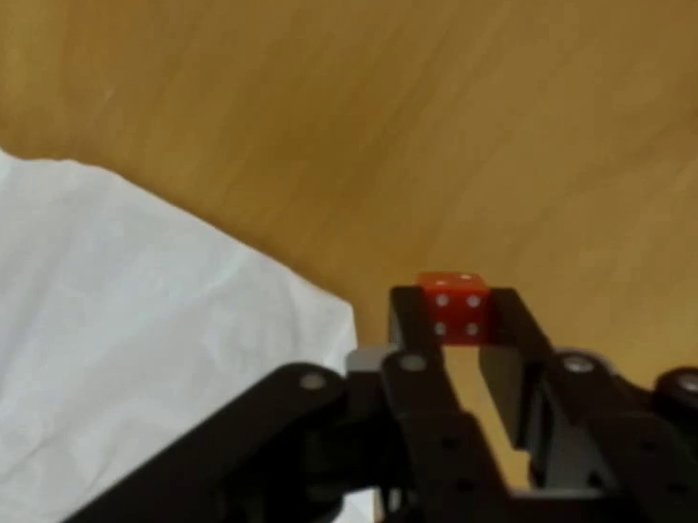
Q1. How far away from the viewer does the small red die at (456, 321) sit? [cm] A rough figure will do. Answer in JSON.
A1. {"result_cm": 17}

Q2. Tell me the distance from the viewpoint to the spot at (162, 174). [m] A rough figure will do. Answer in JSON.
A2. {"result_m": 0.19}

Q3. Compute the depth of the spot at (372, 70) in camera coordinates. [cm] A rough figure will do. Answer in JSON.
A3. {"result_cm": 19}

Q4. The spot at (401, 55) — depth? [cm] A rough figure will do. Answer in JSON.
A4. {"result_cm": 19}

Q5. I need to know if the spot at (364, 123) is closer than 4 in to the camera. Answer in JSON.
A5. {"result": false}

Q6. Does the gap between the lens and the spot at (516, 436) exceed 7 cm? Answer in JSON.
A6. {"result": true}

